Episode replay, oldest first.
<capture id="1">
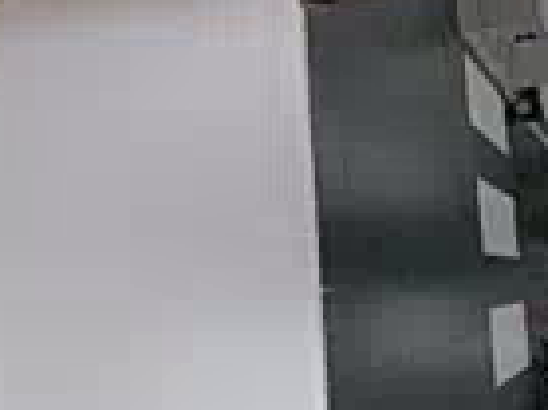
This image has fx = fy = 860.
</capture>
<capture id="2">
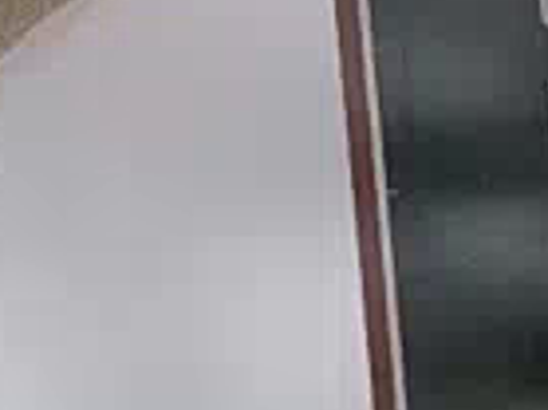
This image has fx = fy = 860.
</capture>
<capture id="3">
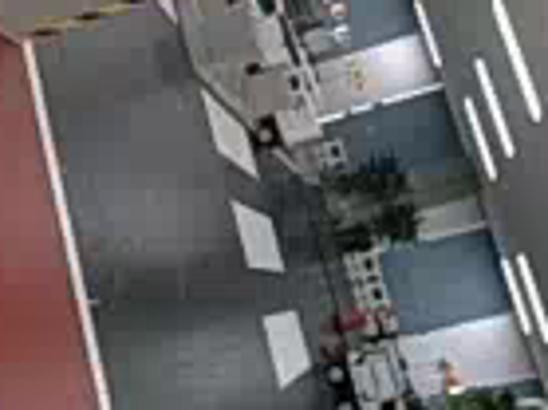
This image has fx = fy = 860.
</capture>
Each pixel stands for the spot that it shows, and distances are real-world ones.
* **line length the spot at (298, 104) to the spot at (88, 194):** 5.91 metres.
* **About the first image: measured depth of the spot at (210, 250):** 0.42 metres.
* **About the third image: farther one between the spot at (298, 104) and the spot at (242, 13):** The spot at (298, 104).
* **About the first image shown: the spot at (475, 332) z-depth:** 5.91 metres.
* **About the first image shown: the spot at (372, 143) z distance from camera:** 4.08 metres.
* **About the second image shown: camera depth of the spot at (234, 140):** 0.44 metres.
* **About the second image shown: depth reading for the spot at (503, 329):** 4.53 metres.
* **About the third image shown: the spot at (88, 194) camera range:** 3.53 metres.
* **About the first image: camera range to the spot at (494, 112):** 7.72 metres.
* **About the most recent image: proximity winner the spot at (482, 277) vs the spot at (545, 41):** The spot at (545, 41).
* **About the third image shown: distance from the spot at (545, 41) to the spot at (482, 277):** 7.32 metres.
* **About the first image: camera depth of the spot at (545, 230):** 10.08 metres.
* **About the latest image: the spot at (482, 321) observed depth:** 14.24 metres.
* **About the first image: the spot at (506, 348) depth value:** 6.87 metres.
